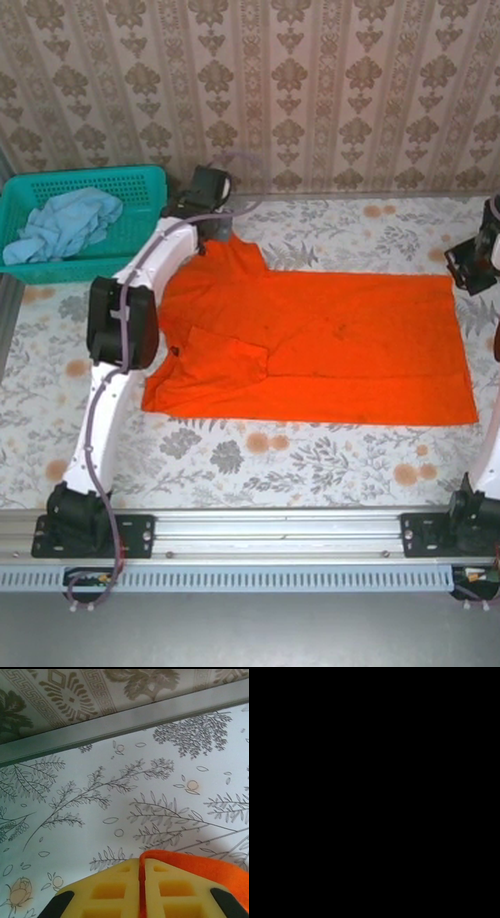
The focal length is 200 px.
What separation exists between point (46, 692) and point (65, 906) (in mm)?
163

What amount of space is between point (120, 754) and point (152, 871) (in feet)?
0.349

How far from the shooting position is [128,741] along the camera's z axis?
0.538ft

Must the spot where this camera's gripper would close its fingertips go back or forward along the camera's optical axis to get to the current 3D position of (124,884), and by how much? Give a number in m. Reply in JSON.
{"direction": "back", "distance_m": 0.025}

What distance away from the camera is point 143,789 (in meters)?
0.150

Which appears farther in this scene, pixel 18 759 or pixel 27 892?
pixel 18 759

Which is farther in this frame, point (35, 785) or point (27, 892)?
point (35, 785)

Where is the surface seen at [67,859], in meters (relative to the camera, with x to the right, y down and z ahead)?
(-0.042, 0.048, 0.150)

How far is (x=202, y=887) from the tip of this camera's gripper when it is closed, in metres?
0.035

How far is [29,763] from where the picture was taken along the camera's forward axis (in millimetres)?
181

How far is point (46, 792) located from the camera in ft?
0.554

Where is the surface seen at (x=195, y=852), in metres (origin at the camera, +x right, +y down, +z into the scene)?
(0.047, 0.039, 0.130)

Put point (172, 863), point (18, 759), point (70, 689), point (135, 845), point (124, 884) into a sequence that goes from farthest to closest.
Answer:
point (18, 759) > point (70, 689) > point (135, 845) > point (172, 863) > point (124, 884)

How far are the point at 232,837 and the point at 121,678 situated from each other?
0.145 metres

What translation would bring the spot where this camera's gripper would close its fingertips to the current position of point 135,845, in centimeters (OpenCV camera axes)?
(0.0, 0.1, 4.7)

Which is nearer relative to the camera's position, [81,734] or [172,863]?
[172,863]

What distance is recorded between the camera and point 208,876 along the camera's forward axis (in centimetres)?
11.4

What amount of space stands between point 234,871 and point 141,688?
0.511ft

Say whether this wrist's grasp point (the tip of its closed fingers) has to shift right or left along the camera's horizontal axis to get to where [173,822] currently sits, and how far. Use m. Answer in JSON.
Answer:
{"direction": "right", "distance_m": 0.026}

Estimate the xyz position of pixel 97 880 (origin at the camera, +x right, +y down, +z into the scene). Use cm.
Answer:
(-1.0, 3.0, 7.2)

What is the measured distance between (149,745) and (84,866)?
4.05 inches

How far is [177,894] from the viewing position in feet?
0.232

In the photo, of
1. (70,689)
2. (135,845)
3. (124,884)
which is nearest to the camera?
(124,884)

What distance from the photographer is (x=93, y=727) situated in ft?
0.590

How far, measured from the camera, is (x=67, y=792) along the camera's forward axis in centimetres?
16.4

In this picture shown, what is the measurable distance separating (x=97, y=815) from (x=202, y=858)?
79 mm

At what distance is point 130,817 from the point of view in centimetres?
14.7
